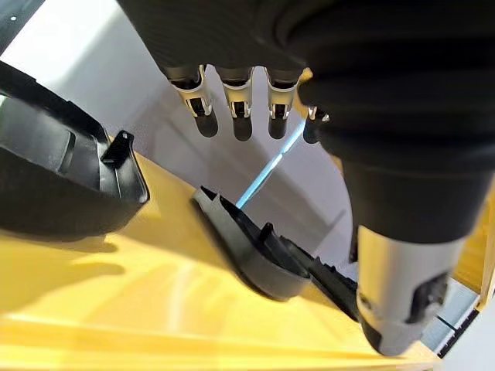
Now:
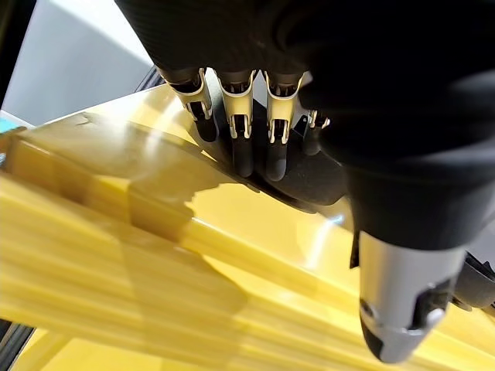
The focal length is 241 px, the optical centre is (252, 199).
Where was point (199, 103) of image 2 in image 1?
on the gripper
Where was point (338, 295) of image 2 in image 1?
[34, 354]
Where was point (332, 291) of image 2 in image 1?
[21, 350]
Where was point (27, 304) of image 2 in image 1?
out of view
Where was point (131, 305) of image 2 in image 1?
out of view
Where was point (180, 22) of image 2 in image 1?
on the gripper
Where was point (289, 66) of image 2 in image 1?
on the gripper
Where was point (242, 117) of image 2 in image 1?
moved
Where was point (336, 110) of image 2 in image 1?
on the gripper
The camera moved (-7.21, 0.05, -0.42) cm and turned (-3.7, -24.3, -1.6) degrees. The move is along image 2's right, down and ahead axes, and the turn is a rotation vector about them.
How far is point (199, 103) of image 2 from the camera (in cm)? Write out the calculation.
Same point in image 1: it moves with the camera, so can't triangulate
Estimated depth ~ 13.2 cm
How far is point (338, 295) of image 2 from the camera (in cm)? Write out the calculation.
Same point in image 1: (34, 354)
Lens distortion: small
Corrected for the turn = (34, 354) rotated by (3.7, 24.3, 1.6) degrees = (175, 299)
Parallax in x = 175 - 338 = -163 px
Pixels from centre = 175 - 252 = -77 px
Depth = (focal length * move right - pixels from centre * move ahead) / parallax = (241 * (-7.21) - (-77) * (-0.42)) / (-163) = (-1737.61 - 32.34) / (-163) = -1769.95 / (-163) = 10.9 cm
